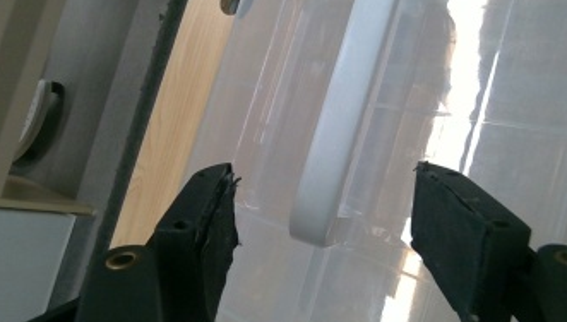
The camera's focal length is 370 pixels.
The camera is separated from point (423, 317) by 0.29 m.
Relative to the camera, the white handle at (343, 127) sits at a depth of 0.11 m.
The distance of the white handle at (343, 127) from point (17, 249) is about 1.49 m.
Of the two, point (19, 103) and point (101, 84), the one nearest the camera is point (19, 103).
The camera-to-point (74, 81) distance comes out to 1.71 m.
